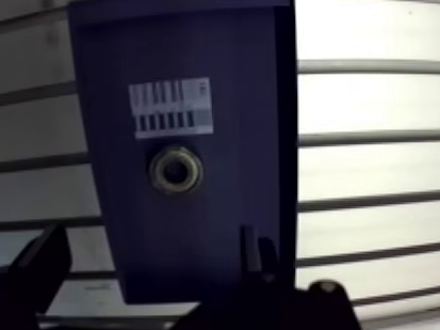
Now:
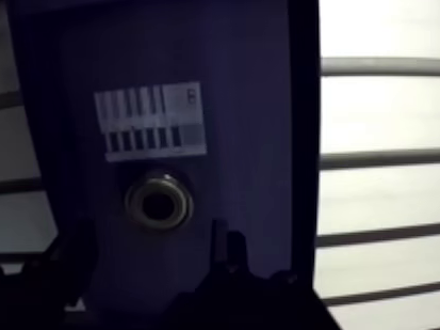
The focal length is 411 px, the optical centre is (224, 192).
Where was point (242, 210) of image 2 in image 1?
[240, 178]
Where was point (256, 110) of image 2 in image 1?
[250, 99]
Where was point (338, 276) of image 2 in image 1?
[317, 238]
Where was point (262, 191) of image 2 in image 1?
[256, 162]
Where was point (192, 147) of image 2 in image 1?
[202, 127]
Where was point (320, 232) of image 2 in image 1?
[300, 199]
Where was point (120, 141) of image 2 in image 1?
[147, 122]
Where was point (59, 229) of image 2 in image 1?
[96, 190]
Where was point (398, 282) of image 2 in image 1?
[371, 245]
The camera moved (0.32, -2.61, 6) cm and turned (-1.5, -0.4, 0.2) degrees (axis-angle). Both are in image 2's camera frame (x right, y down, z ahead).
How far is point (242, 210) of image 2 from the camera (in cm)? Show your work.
In image 1: (240, 178)
Lens distortion: small
Corrected for the turn = (240, 178) rotated by (1.5, 0.4, -0.2) degrees = (243, 167)
Shift in y = 167 − 210 = -43 px
Pixels from centre = 167 − 192 = -25 px
Depth = (focal length × move down − pixels from centre × move ahead) / shift = (411 × (-2.61) − (-25) × 6) / (-43) = (-1072.71 − (-150)) / (-43) = -922.71 / (-43) = 21.5 cm
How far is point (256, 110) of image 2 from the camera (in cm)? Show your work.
In image 1: (250, 99)
Lens distortion: small
Corrected for the turn = (250, 99) rotated by (1.5, 0.4, -0.2) degrees = (253, 87)
Shift in y = 87 − 110 = -23 px
Pixels from centre = 87 − 192 = -105 px
Depth = (focal length × move down − pixels from centre × move ahead) / shift = (411 × (-2.61) − (-105) × 6) / (-23) = (-1072.71 − (-630)) / (-23) = -442.71 / (-23) = 19.2 cm
